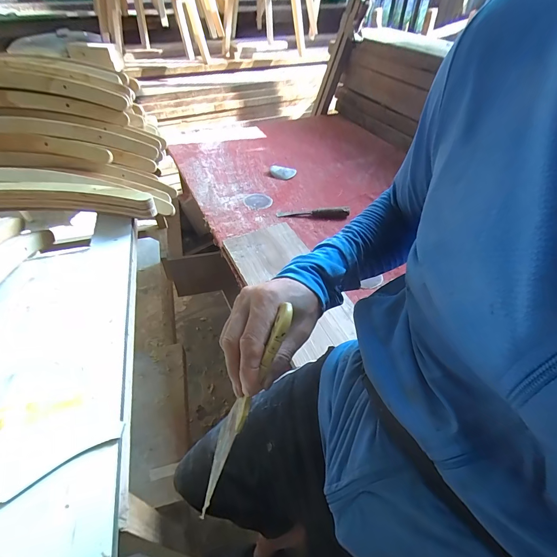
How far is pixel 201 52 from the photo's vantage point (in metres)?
2.156

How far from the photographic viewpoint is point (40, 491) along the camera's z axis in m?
0.391

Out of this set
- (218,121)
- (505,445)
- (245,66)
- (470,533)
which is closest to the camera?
(505,445)

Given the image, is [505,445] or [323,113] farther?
[323,113]

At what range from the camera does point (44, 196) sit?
773 millimetres

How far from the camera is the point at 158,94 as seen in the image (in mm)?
1850

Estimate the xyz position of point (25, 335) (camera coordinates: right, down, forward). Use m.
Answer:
(-0.459, 0.103, 0.559)

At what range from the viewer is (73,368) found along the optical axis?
50.6 cm

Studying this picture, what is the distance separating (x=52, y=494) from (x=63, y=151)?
80.6 cm

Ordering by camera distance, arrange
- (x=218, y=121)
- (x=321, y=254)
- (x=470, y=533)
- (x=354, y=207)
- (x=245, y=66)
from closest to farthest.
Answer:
(x=470, y=533) → (x=321, y=254) → (x=354, y=207) → (x=218, y=121) → (x=245, y=66)

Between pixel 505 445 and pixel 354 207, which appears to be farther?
pixel 354 207

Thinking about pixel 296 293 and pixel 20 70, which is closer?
pixel 296 293

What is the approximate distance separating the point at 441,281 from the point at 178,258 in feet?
3.299

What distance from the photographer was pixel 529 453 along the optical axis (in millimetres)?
201

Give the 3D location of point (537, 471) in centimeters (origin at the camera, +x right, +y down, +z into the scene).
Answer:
(16.5, 12.3, 19.6)

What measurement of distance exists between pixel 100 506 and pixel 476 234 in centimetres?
50.1

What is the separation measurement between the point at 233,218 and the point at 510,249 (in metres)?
0.852

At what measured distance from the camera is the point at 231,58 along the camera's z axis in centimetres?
240.9

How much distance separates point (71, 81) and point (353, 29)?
137.6cm

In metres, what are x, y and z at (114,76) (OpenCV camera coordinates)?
(-0.480, -0.589, 0.902)

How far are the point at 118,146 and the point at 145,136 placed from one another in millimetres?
84

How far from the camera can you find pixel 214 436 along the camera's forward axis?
521 millimetres

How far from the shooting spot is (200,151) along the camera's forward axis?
130.4cm
